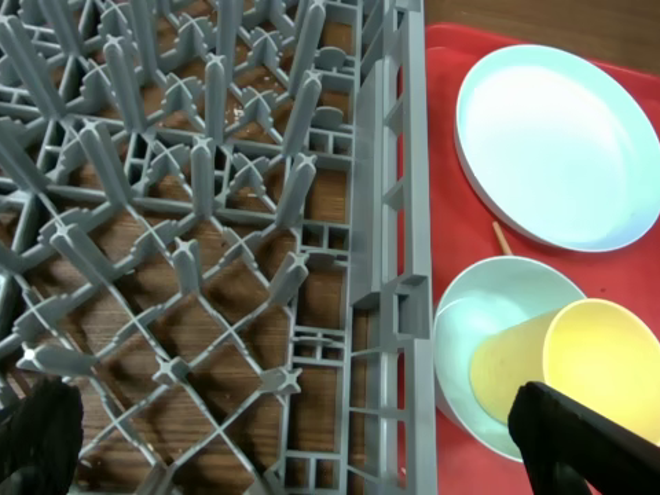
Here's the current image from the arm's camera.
1. Please tell me the depth of the surface at (442, 158) as seen from the camera. Answer in centimetres. Tell me briefly.
It's roughly 35.5 cm from the lens.
2. Along the viewing direction, how far away is the surface at (54, 307)? Answer in centimetres. Tell me briefly.
That's 23.4 cm.
3. Tell me how far into the scene the surface at (321, 271) sits, measured from the camera. Answer in centimetres. Tell me briefly.
Somewhere near 30.2 cm.
4. The surface at (601, 171) — depth? Answer in centimetres. Tell me briefly.
About 38.6 cm.
5. Would the surface at (641, 145) be more than 17 cm from the camera in this shot? Answer yes or no.
Yes.
6. What is the depth value of the surface at (601, 435)? Answer in centimetres. Tell me briefly.
Somewhere near 7.2 cm.
